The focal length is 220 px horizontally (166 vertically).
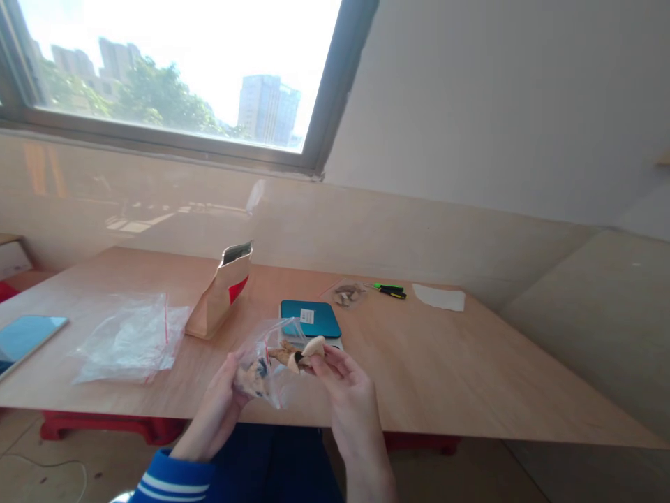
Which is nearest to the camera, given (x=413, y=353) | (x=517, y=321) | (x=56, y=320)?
(x=56, y=320)

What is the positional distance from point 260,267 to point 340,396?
1.862 ft

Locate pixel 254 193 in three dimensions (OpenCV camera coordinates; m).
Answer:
(-0.488, -0.472, 1.286)

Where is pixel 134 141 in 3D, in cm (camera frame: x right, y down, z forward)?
(-49.5, -36.6, 46.5)

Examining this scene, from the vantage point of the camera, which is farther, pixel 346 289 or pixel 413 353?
pixel 346 289

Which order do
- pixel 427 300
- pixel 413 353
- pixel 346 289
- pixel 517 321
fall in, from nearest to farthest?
pixel 413 353 < pixel 346 289 < pixel 427 300 < pixel 517 321

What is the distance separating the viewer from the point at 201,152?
51.3 cm

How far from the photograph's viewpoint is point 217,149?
51.9cm

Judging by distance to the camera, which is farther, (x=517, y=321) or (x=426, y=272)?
(x=517, y=321)

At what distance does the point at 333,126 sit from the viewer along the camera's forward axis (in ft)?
1.806

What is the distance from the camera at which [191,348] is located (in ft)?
1.196

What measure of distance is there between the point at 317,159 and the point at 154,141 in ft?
1.350

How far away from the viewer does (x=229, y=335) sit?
41.7 centimetres

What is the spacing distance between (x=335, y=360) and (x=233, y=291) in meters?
0.237

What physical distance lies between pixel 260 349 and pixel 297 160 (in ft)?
1.890

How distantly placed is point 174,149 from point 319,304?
2.097 feet

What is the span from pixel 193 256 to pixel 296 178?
479 millimetres

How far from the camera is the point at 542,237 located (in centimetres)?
85.4

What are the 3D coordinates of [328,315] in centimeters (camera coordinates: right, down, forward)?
(-1.9, 20.0, 52.9)

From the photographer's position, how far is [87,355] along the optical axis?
0.856 feet

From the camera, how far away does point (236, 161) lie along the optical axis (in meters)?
0.546

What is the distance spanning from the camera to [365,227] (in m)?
0.726
